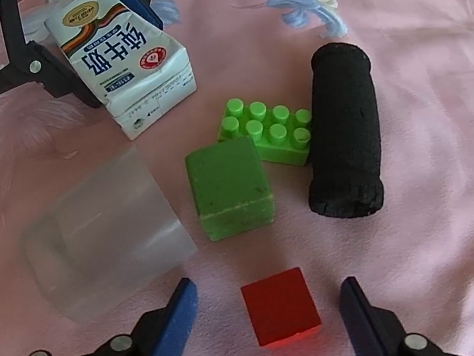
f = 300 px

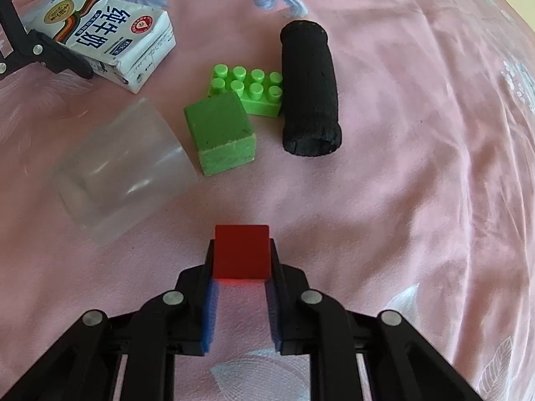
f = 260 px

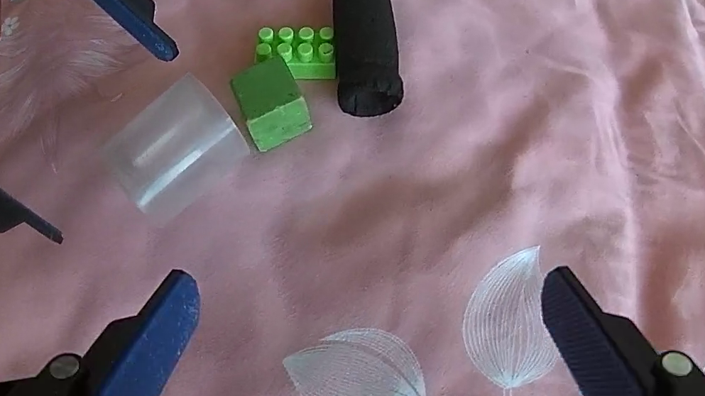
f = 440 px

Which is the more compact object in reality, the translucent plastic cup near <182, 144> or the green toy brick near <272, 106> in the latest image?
the green toy brick
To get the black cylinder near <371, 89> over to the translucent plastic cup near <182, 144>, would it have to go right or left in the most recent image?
left
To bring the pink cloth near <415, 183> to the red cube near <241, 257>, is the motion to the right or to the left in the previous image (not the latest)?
left
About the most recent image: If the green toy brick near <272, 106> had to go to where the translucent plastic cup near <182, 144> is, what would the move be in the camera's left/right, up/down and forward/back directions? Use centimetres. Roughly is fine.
3 cm left, 2 cm down and 3 cm back
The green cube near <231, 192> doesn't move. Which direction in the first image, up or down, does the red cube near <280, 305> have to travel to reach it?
up
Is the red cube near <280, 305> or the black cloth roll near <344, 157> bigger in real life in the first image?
the black cloth roll
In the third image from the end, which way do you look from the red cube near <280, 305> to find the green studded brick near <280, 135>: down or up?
up
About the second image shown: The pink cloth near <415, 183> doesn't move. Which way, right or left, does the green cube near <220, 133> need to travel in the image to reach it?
right
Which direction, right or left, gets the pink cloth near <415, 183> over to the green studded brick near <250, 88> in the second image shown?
left
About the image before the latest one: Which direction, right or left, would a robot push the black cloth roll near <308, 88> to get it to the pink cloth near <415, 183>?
right
